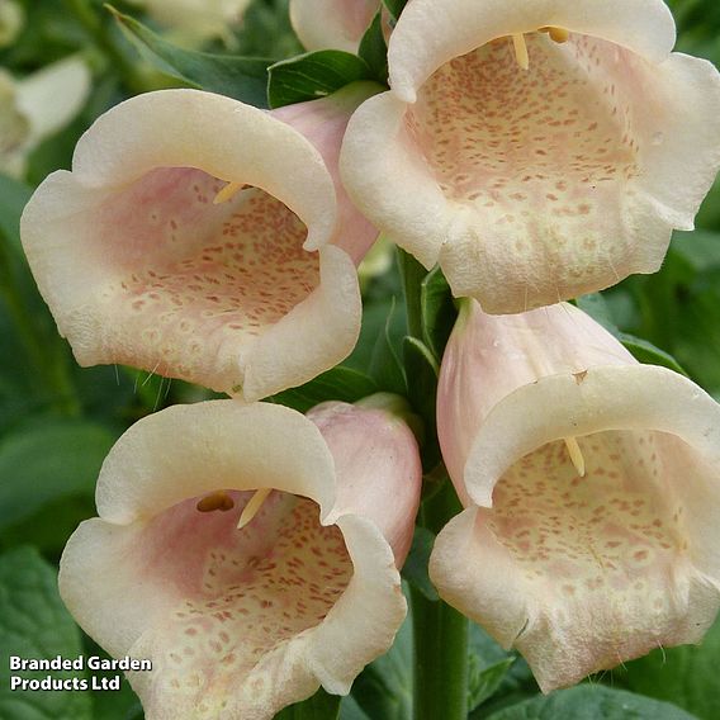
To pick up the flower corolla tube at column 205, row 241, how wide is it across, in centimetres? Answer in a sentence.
The flower corolla tube at column 205, row 241 is roughly 4.1 cm across.
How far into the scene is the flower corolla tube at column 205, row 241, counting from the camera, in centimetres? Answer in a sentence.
The z-distance from the camera to the flower corolla tube at column 205, row 241 is 25.4 cm.
